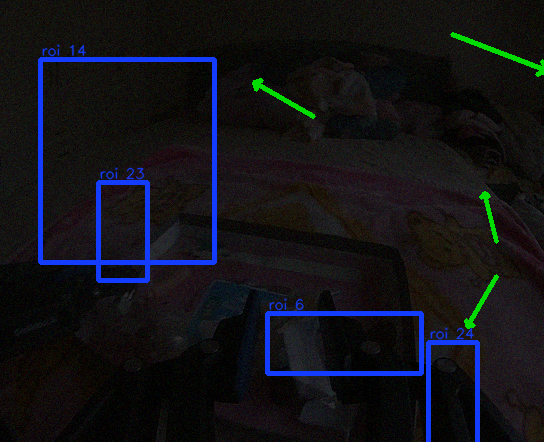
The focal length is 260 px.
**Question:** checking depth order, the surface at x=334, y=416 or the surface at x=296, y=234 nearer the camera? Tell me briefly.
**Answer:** The surface at x=334, y=416 is closer to the camera.

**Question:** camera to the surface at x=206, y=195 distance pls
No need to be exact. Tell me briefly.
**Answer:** It's about 47 centimetres away.

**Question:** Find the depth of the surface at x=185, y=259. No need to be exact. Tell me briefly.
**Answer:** About 32 centimetres from the camera.

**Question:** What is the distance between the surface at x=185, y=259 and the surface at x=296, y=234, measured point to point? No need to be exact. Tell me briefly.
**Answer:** Straight line: 15 centimetres.

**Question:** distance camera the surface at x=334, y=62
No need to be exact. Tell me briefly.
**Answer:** About 98 centimetres.

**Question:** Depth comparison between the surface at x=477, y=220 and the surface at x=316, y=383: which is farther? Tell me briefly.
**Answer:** Farther: the surface at x=477, y=220

